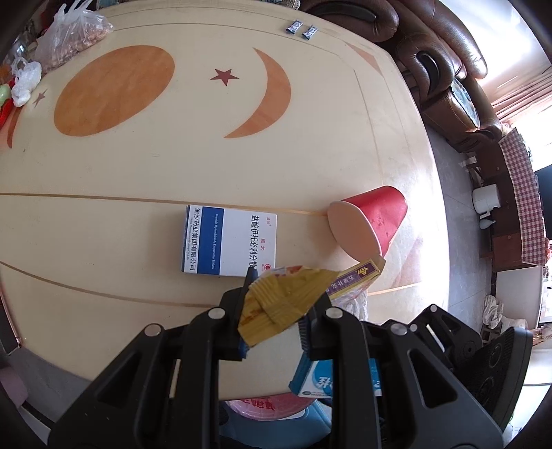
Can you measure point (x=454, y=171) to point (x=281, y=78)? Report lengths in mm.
1870 mm
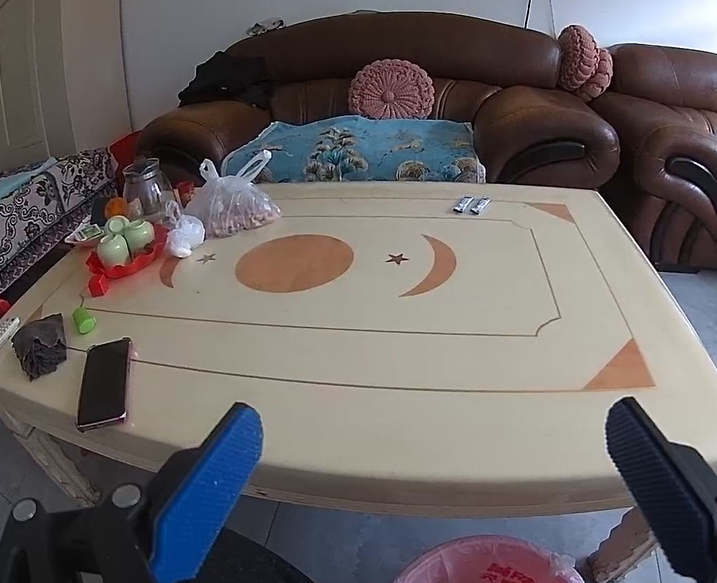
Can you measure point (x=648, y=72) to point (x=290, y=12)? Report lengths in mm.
1850 mm
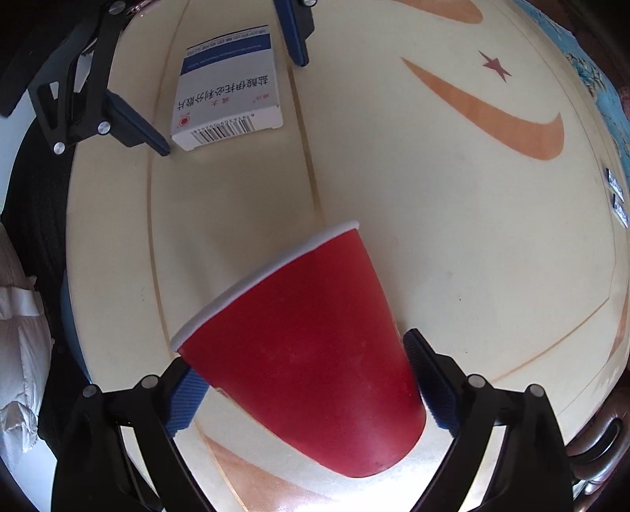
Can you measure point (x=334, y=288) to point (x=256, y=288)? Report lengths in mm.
21 mm
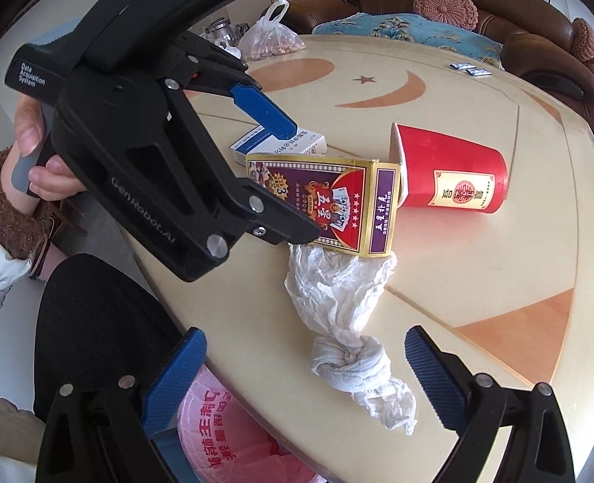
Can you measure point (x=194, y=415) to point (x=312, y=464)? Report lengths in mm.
321 mm
